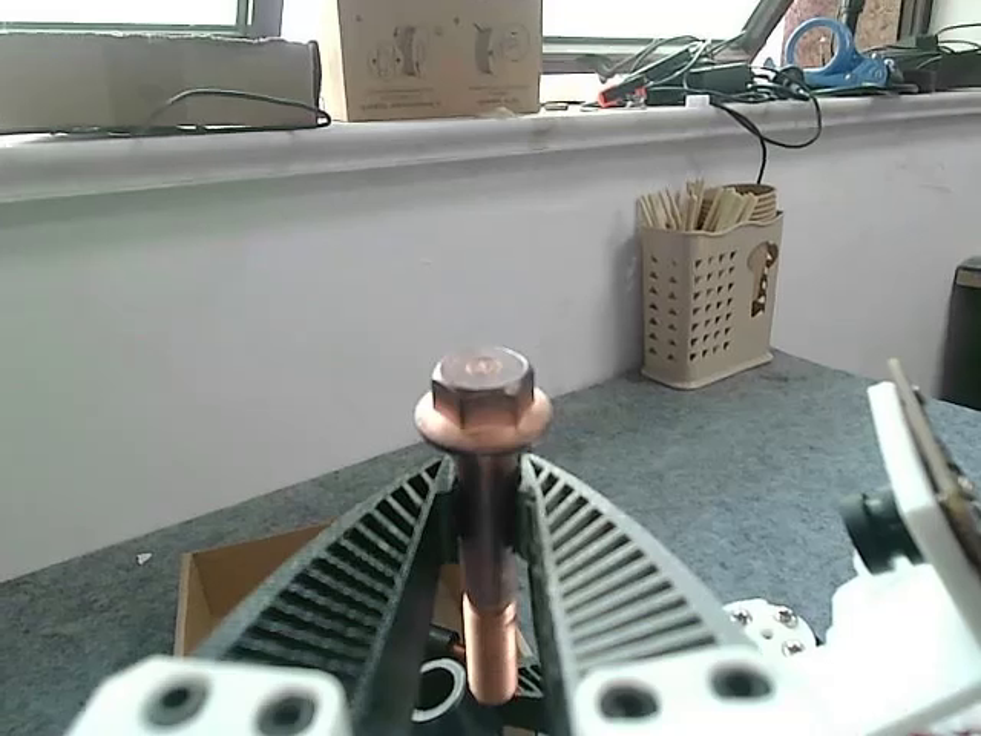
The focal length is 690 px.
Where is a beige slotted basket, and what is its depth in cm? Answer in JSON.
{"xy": [710, 282], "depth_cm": 63.3}
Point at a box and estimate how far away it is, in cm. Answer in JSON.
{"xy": [403, 60], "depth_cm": 52.0}
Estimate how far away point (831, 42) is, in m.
0.792
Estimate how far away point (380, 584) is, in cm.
9.9
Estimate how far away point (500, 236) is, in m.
0.585
